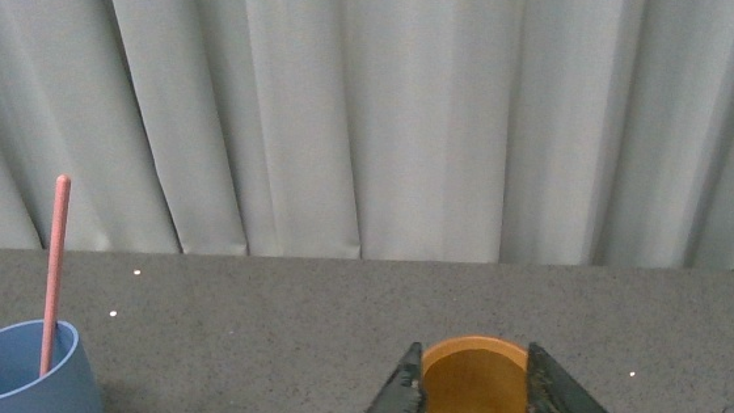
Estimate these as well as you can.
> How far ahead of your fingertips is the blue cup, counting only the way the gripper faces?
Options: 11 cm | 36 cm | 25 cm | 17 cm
17 cm
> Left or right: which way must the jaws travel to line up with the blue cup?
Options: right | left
left
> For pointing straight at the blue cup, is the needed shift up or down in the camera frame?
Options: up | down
down
